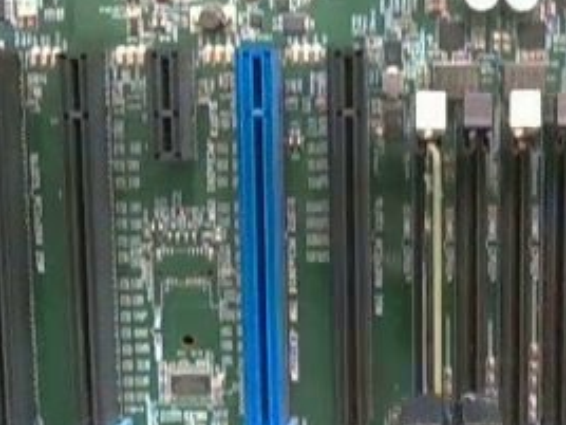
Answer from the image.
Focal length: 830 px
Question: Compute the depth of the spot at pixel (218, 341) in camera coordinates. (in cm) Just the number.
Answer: 20.8

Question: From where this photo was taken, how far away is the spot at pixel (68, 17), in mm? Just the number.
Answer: 199

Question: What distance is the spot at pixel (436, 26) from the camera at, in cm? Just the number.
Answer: 18.8

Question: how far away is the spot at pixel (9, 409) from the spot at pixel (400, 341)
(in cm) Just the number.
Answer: 9.3

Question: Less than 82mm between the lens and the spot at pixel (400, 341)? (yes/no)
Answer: No

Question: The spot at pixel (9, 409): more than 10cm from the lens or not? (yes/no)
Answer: Yes

